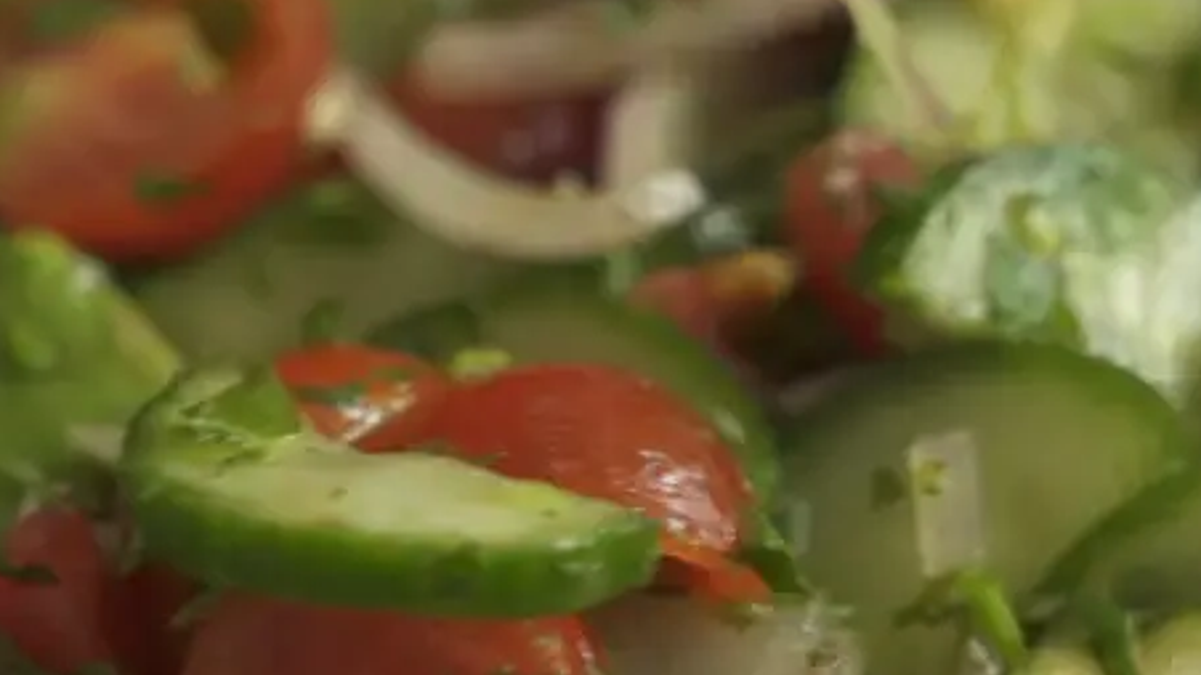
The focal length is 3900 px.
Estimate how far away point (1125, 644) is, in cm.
24.0
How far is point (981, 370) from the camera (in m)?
0.261
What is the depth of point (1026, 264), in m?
0.267
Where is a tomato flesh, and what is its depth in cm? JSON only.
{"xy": [147, 89], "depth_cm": 29.1}
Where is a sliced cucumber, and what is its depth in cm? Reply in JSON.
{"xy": [362, 516], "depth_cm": 22.2}
